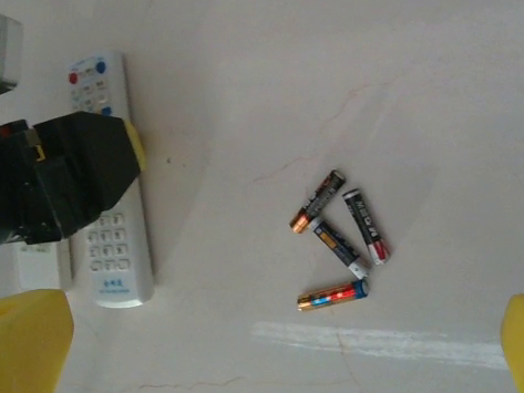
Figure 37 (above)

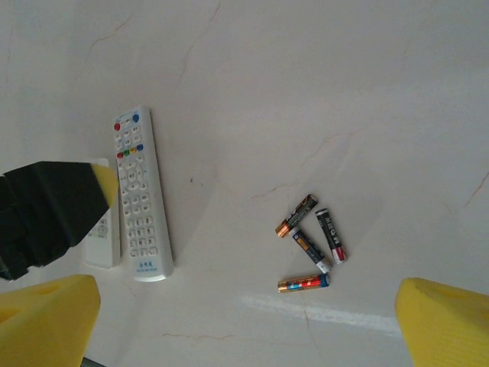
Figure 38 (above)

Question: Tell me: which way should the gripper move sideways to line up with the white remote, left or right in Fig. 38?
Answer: left

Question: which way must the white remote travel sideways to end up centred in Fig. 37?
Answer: right

